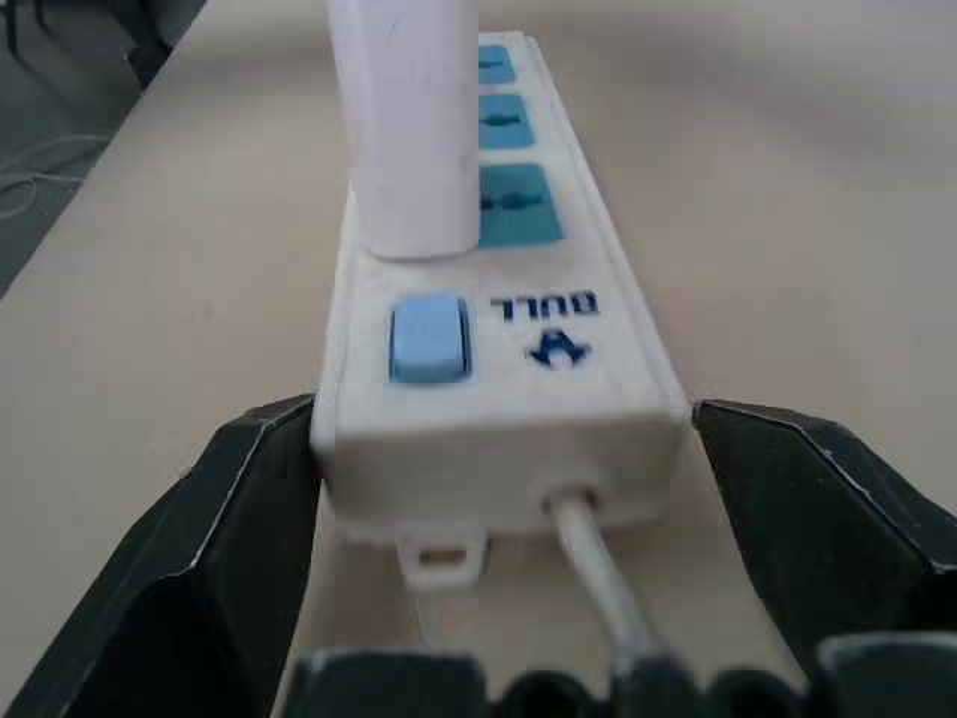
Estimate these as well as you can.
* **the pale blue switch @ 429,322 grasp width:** 12 millimeters
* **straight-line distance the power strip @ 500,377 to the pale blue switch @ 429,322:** 15 millimeters
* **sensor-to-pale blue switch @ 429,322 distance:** 94 millimeters
